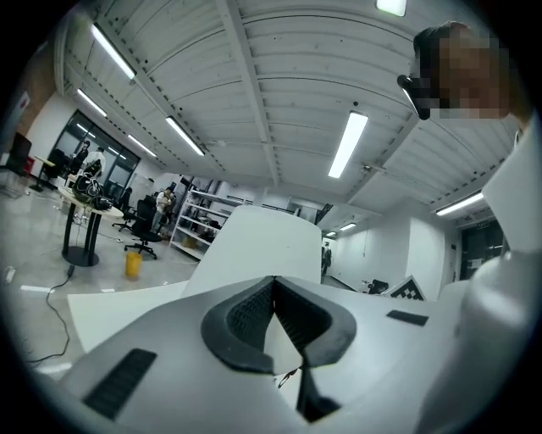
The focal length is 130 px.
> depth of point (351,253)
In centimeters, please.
428.4cm
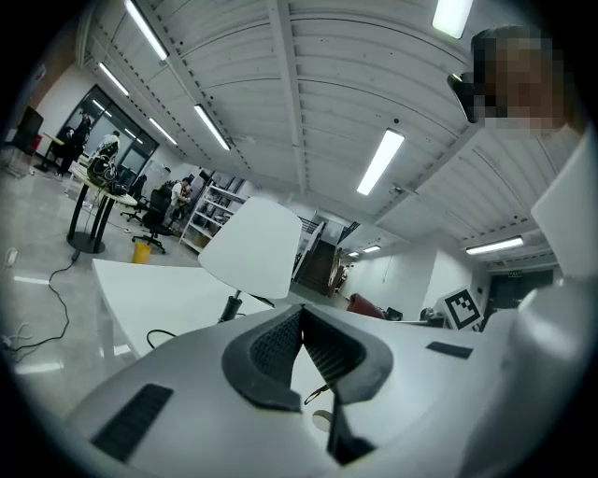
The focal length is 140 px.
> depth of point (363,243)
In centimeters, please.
487.4cm
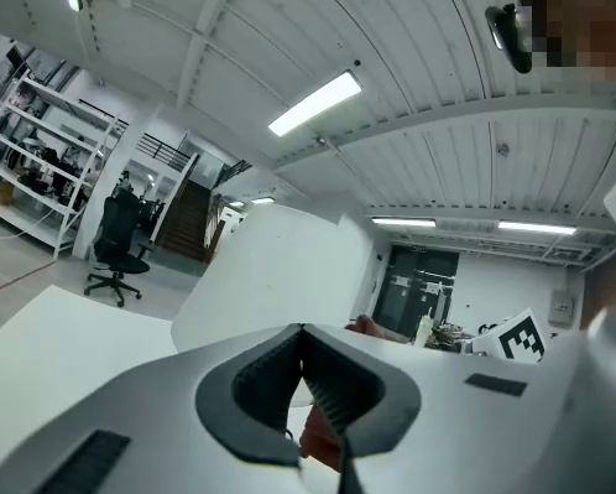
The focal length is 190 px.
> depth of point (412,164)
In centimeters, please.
230.5cm
